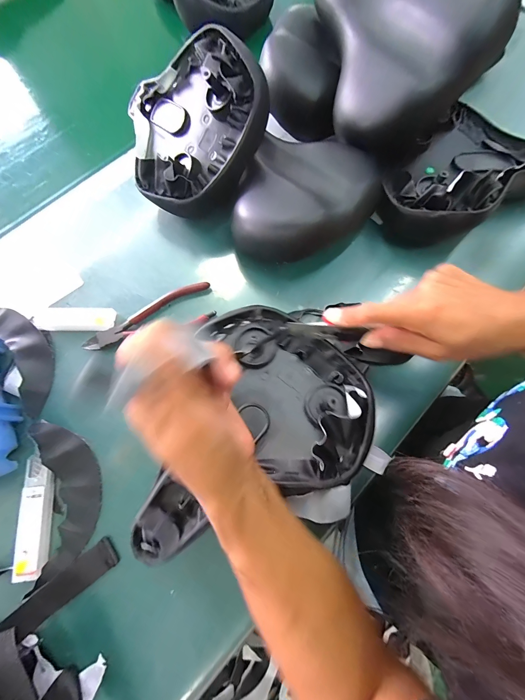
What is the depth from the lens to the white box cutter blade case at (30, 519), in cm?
27.9
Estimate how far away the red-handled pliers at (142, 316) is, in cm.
33.9
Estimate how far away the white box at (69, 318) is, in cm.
33.6
